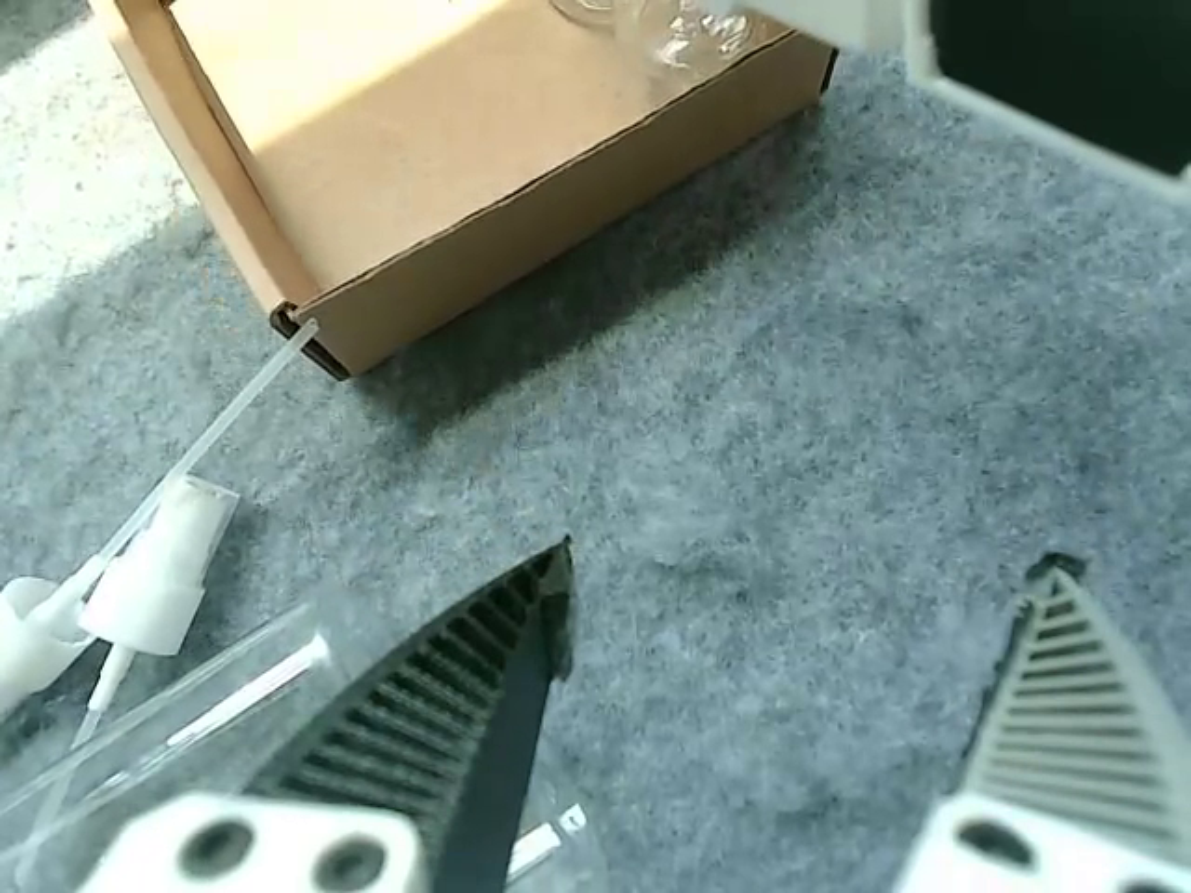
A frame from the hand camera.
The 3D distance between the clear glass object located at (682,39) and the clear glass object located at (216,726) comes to 21.5 centimetres.
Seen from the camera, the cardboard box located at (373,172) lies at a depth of 23.4 centimetres.
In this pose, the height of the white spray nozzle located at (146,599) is 2.1 centimetres.
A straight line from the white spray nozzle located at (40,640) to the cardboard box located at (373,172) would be 14.4 centimetres long.
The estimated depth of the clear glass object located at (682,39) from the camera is 23.4 centimetres.
